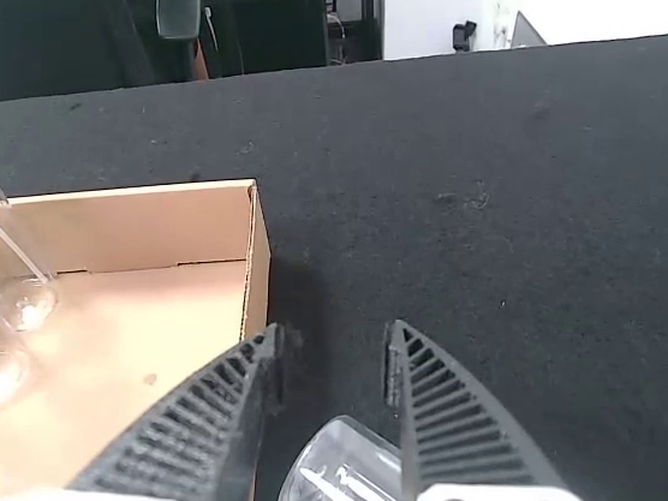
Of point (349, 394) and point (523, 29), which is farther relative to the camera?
point (523, 29)

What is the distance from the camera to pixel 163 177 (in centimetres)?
35.2

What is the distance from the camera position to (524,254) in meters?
0.279

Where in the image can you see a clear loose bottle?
(335,493)

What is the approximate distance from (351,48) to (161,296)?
1756mm

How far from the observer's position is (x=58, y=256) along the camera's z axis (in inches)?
11.14

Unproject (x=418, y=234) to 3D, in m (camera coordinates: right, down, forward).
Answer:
(0.046, -0.008, 0.295)

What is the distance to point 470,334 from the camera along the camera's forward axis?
0.248 metres

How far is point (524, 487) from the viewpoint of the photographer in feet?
0.262

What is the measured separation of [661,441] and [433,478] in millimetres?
169

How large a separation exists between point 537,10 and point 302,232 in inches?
42.16

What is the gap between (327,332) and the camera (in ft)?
0.840

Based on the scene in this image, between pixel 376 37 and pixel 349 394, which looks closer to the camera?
pixel 349 394

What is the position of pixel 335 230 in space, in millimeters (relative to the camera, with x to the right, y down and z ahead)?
(1, -11, 303)

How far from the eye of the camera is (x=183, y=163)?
1.184ft

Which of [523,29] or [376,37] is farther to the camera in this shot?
[376,37]

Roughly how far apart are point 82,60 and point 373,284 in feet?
1.976

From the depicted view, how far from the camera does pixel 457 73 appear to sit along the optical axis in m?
0.408
